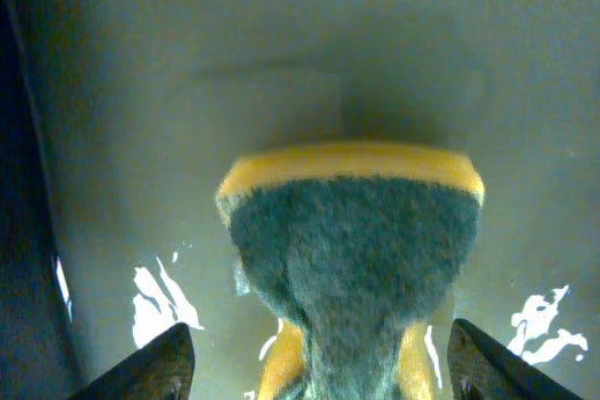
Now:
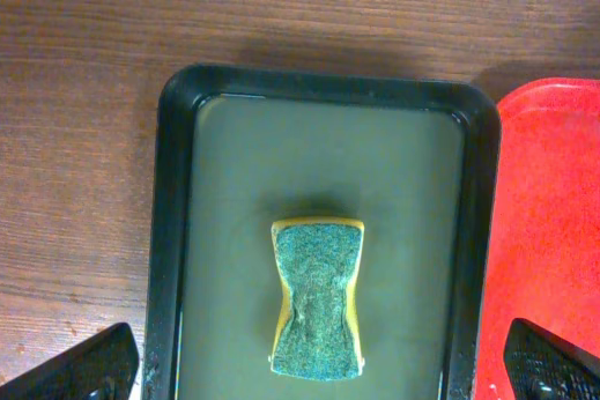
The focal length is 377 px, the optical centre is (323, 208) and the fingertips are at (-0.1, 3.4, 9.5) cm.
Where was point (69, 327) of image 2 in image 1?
out of view
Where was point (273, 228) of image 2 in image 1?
[221, 194]
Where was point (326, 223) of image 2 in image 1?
[373, 176]
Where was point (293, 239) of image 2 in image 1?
[273, 223]
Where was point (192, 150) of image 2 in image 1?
out of view
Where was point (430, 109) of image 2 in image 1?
out of view
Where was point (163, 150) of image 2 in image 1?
out of view
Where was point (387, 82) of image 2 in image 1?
out of view
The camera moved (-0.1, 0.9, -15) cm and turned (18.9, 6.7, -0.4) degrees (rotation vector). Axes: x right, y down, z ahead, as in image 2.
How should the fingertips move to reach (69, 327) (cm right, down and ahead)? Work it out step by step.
Match in image 1: out of view, so can't triangulate
Depth by eye ≈ 25.8 cm
Right of the camera ≈ -17.6 cm
Down from the camera ≈ 8.3 cm
From the fingertips = (right, down, depth) − fingertips = (-17.6, 8.3, 25.8) − (-0.1, 3.4, 9.5) = (-17.5, 4.9, 16.3) cm
Would closing now pinch that exact spot? no
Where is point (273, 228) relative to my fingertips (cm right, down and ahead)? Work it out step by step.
Match in image 1: (221, 194)
Lens distortion: small
With the camera's turn undone = (221, 194) rotated by (-18.9, -6.7, 0.4) degrees = (165, 323)
Shift in x = 165 − 273 = -108 px
Pixels from centre = 165 − 323 = -158 px
Depth = (focal length × move right − pixels from centre × move ahead) / shift = (377 × (-0.1) − (-158) × (-15)) / (-108) = (-37.7 − 2370) / (-108) = -2407.7 / (-108) = 22.3 cm
Right of the camera = (x − centre x) × depth / focal length = (273 − 323) × 22.3 / 377 = -3.0 cm
Down from the camera = (y − centre y) × depth / focal length = (228 − 208) × 22.3 / 377 = 1.2 cm
From the fingertips = (right, down, depth) − fingertips = (-3.0, 1.2, 22.3) − (-0.1, 3.4, 9.5) = (-2.9, -2.2, 12.8) cm
Would closing now pinch that exact spot? no
